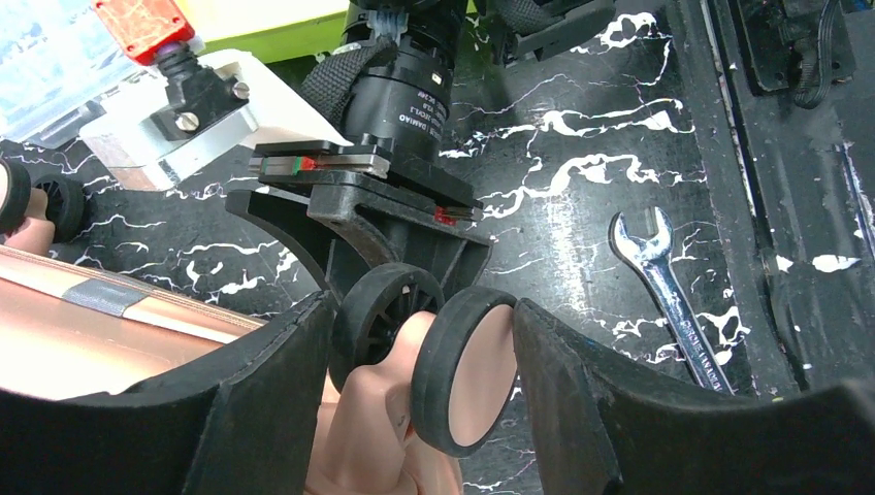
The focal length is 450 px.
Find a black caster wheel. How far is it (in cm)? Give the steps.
Pixel: (65, 211)
Edges: (53, 174), (75, 235)
Apparent size = sqrt((75 - 53)^2 + (235 - 174)^2) = 65 px
Actual size ≈ 5.1 cm
Depth = focal length * actual size / apparent size = 450 * 5.1 / 65 = 35.3 cm
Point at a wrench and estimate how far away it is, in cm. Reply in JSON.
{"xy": [645, 253], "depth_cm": 32.1}
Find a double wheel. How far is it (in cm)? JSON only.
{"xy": [463, 378], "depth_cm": 14.0}
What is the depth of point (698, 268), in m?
0.32
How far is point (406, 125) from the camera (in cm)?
19.2
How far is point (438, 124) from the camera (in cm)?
20.5
